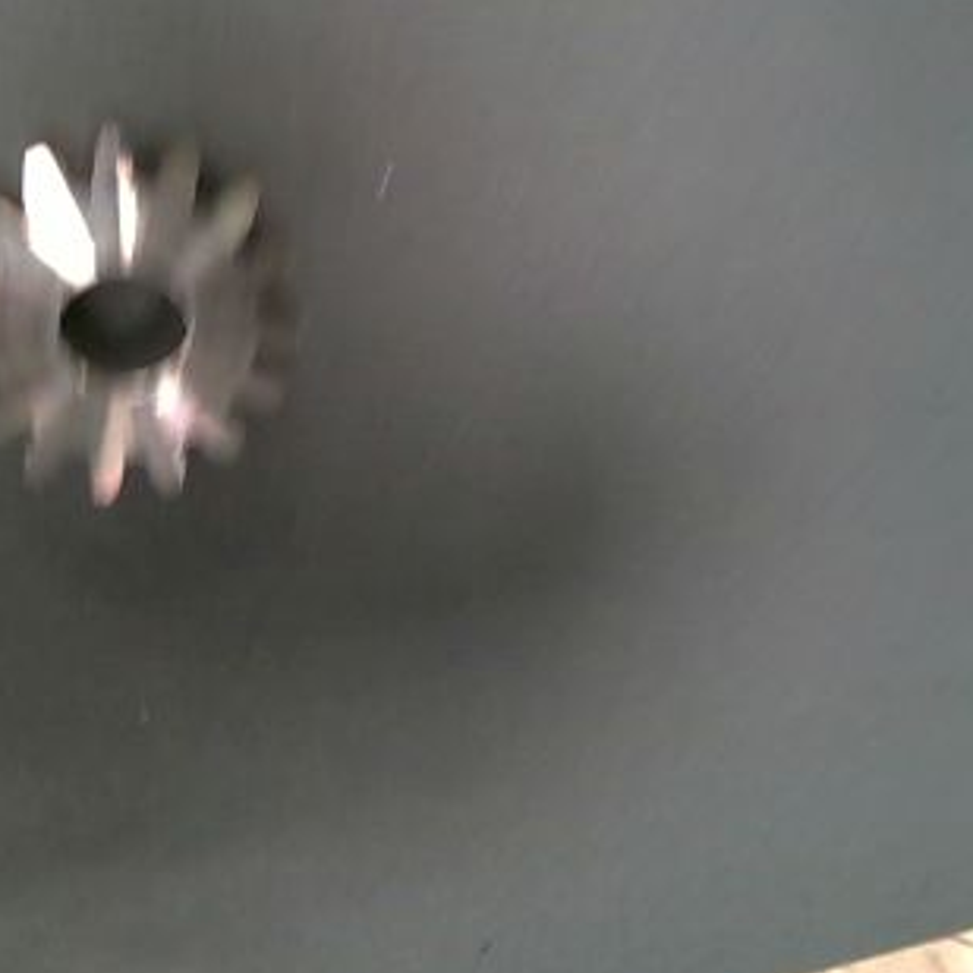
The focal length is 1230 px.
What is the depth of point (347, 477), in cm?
18.5
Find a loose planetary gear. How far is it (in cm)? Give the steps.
Position in the image: (121, 319)
Opposite edges: (93, 160), (134, 463)
Size in pixels = √((134 - 93)² + (463 - 160)²) = 306 px
Actual size ≈ 3.8 cm
Depth = focal length · actual size / size in pixels = 1230 · 3.8 / 306 = 15.3 cm
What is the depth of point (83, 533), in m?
0.177
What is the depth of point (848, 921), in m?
0.234
